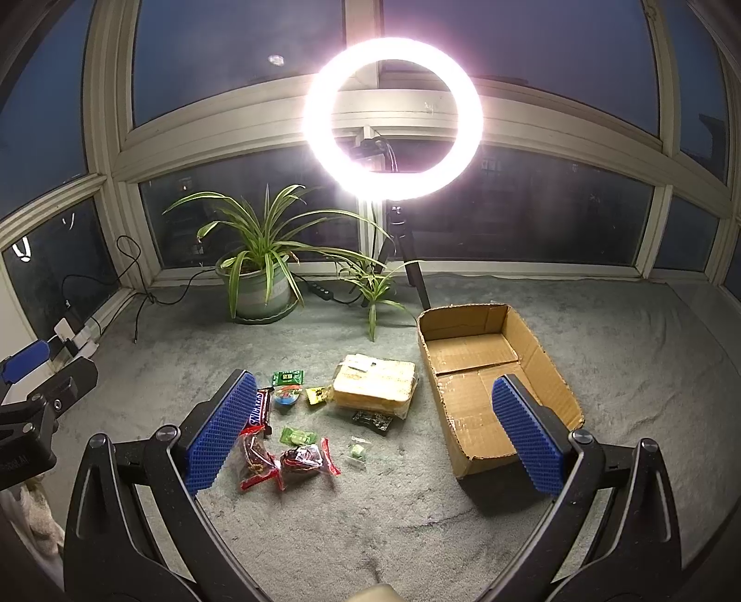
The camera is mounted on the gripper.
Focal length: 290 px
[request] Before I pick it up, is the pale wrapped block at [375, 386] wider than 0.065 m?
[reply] Yes
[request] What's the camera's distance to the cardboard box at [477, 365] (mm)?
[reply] 413 mm
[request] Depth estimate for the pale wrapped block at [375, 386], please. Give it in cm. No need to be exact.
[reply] 36 cm
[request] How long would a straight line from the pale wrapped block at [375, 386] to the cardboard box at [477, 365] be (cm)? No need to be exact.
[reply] 17 cm
